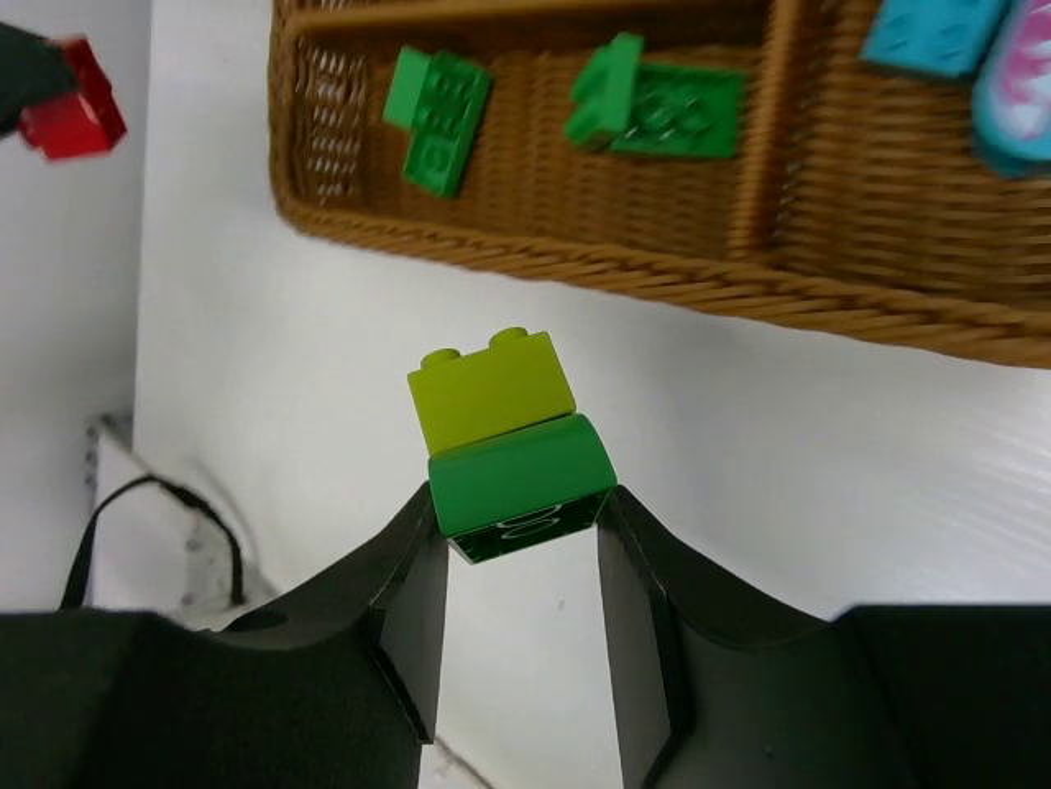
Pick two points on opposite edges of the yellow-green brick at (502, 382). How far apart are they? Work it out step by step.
Actual size ≈ 3.1 cm
Edge pixels: (417, 408), (560, 365)
Size in pixels = √((560 - 417)² + (408 - 365)²) = 149 px
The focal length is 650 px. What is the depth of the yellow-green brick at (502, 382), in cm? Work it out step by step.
Distance from the camera = focal length × actual size / size in pixels = 650 × 3.1 / 149 = 13.5 cm
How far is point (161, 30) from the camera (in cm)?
52.1
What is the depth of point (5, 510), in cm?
68.4
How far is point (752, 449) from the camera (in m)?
0.28
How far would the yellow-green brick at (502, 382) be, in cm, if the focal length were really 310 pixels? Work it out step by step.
Distance from the camera = focal length × actual size / size in pixels = 310 × 3.1 / 149 = 6.4 cm
